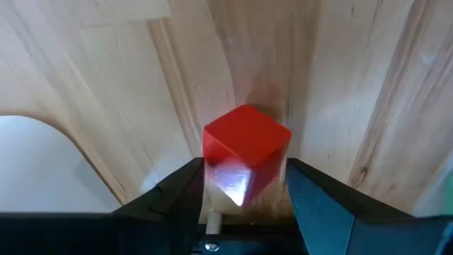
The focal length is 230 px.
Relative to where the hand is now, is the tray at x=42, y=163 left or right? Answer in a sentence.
Relative to the gripper, the tray is on the left.
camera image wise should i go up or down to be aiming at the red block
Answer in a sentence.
In the gripper's camera frame, the direction toward the red block is up.
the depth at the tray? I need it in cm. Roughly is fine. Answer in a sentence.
By my estimate, the tray is 13 centimeters from the camera.
